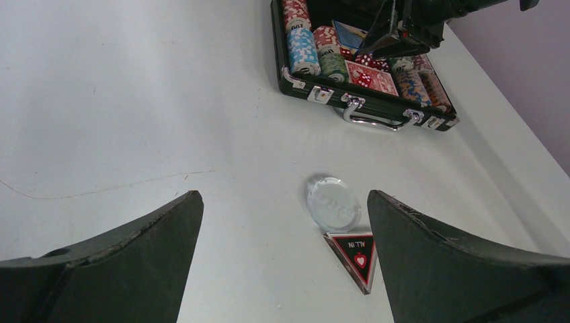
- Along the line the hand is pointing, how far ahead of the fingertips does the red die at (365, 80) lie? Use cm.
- approximately 27.2 cm
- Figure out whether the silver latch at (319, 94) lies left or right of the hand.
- right
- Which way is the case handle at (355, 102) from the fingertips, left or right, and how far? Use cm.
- 9.1 cm to the right
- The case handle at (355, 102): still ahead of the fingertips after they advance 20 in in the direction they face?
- no
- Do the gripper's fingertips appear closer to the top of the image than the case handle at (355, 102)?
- no
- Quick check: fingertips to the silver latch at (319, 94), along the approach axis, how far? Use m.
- approximately 0.213 m
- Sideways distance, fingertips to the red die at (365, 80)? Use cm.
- 11.6 cm to the right
